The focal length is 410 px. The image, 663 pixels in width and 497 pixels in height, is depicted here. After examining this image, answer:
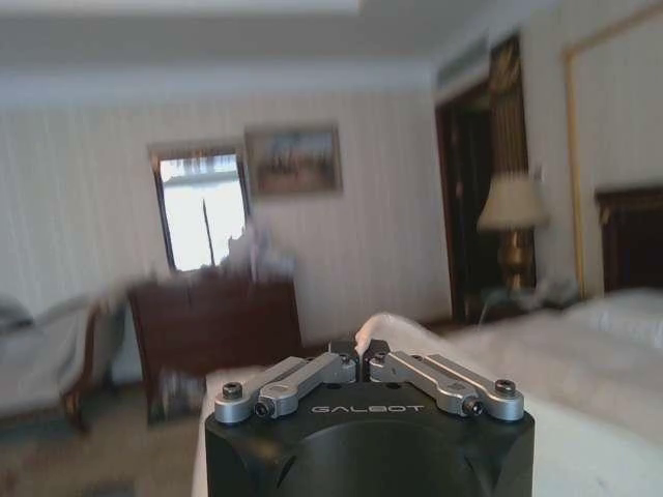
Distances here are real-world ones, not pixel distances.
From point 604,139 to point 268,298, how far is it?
232.9 centimetres

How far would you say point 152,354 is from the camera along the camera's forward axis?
2.884 m

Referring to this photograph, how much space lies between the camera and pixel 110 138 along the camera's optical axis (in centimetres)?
314.9

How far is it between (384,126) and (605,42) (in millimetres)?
1863

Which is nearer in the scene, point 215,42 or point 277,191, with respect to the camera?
point 215,42

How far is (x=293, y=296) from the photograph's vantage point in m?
3.102

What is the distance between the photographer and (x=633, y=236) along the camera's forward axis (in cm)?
201.6

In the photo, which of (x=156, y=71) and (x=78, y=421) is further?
(x=156, y=71)

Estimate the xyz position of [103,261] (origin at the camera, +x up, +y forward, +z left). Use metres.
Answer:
(-0.059, 3.204, 1.821)

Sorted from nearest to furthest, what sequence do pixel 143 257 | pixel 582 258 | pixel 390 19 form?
pixel 582 258 < pixel 390 19 < pixel 143 257

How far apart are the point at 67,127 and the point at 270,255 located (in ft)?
5.993

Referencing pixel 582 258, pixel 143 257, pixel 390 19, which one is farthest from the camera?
pixel 143 257

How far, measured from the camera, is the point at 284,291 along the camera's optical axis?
3084 millimetres

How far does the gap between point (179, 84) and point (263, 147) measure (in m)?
0.812

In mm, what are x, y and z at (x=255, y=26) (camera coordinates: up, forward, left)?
(1488, 2648, 511)

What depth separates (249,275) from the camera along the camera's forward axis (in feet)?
9.869

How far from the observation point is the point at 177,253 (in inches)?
130.16

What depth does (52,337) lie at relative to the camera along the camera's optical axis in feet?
9.459

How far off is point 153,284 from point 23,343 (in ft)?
3.666

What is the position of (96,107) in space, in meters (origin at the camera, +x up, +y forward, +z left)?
(1.129, 3.108, 1.819)

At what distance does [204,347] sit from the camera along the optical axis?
9.750 feet

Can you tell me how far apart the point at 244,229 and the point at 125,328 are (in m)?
1.289

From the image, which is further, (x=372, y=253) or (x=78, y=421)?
(x=372, y=253)
